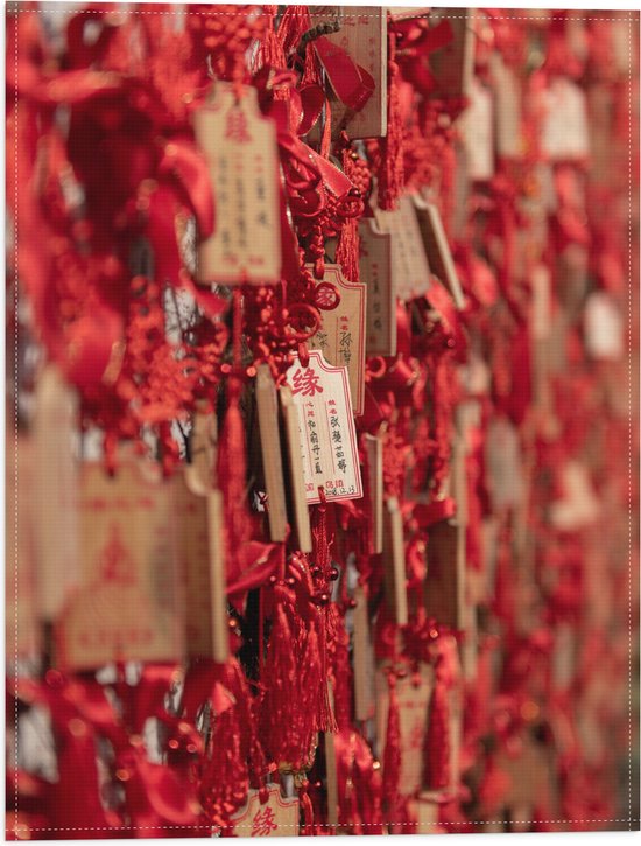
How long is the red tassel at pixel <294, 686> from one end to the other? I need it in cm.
9.4 cm.
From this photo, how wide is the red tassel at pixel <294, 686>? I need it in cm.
3.2 cm.
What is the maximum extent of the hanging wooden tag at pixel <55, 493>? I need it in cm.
12.3 cm.
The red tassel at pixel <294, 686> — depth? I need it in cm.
84.8 cm.
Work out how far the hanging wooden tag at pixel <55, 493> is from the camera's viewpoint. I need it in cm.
79.1 cm.
